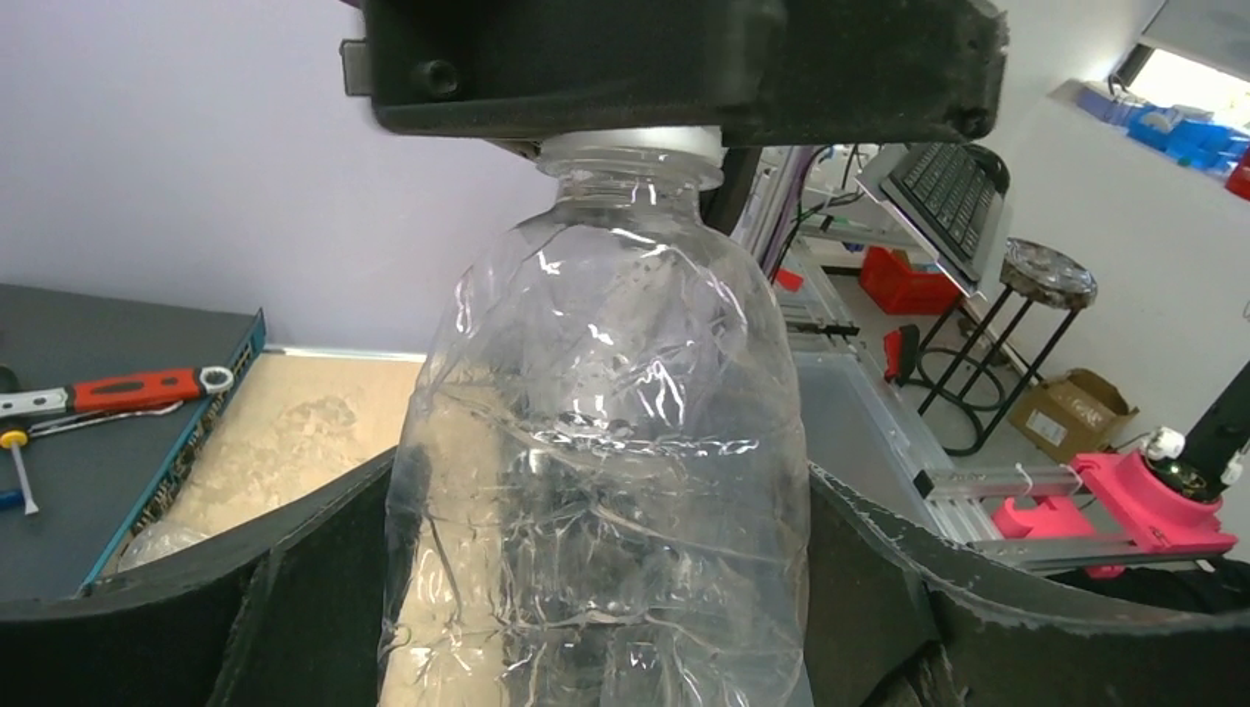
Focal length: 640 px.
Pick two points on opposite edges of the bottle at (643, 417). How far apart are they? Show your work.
Actual size ≈ 6.7 cm
Edges: (407, 417), (798, 417)
Apparent size = 798 − 407 = 391 px
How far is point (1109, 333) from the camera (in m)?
2.330
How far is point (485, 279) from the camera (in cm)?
10.6
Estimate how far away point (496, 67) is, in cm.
9.5
